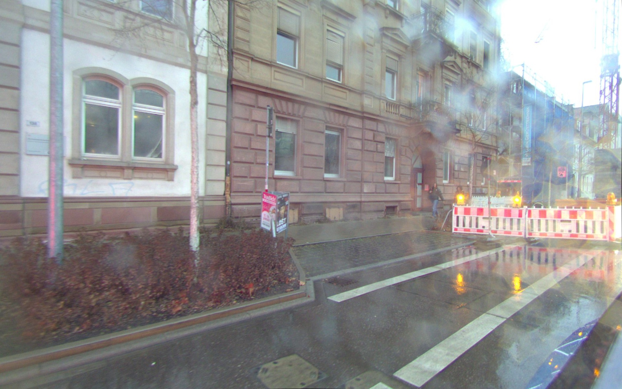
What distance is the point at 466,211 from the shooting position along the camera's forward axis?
36.1 feet

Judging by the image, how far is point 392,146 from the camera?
49.5ft

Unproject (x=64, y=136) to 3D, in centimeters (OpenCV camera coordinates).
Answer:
(-541, -115, 717)

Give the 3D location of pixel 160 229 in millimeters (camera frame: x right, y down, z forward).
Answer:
(-3837, 969, 8428)

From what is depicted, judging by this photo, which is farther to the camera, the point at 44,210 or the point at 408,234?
the point at 408,234

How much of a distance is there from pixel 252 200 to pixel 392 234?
4.55 m

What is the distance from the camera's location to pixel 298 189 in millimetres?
11314

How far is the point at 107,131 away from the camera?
7870mm

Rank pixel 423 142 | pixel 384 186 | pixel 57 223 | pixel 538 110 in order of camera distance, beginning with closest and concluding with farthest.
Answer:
pixel 57 223 < pixel 384 186 < pixel 423 142 < pixel 538 110

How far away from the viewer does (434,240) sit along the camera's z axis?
9.54m

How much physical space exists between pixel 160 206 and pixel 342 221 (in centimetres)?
649

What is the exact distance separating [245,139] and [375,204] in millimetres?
6605

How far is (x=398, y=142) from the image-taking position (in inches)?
599

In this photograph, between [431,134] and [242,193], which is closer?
[242,193]

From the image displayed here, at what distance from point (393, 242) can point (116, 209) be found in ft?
23.6

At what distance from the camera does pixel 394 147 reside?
15.2 m

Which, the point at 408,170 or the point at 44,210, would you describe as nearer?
the point at 44,210

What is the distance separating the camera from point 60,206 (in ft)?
23.4

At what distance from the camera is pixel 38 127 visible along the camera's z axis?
6865 mm

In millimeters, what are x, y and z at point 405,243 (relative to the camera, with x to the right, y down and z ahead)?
(2727, 1408, 8927)

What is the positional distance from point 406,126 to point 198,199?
34.7ft

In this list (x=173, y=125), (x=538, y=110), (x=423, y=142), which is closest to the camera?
(x=173, y=125)

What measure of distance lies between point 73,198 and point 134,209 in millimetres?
1276
